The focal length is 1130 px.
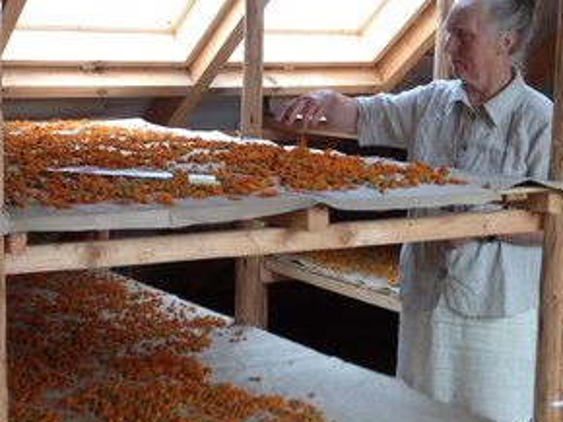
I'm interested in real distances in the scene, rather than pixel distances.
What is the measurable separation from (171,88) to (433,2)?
1.35 metres

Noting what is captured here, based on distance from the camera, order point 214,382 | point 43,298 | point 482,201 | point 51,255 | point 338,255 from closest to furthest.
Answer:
point 51,255, point 482,201, point 214,382, point 43,298, point 338,255

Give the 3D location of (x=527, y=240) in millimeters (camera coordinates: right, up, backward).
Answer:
(665, -80, -3203)

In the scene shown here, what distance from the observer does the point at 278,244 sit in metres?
2.32

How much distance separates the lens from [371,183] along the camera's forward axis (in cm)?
256

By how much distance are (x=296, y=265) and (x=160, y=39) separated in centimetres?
141

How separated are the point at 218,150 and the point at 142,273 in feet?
12.2

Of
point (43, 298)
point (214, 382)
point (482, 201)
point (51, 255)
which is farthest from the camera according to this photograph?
point (43, 298)

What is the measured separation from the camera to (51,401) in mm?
2924

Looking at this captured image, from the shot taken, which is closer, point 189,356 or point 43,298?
point 189,356

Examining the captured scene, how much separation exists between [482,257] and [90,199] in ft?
4.57

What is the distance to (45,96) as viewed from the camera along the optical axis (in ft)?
16.7

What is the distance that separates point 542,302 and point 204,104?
3500 mm

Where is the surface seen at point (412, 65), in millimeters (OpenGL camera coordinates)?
(675, 761, -6026)

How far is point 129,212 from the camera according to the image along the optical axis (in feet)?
6.64

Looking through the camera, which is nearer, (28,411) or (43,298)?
(28,411)

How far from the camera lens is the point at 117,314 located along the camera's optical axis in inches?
150

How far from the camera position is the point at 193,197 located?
2.28 meters

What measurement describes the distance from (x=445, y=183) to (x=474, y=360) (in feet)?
2.67

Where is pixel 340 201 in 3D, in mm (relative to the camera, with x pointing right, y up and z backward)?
(118, 20, -2333)

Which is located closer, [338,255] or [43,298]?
[43,298]

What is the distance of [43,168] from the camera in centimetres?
261

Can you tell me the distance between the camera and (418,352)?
342cm
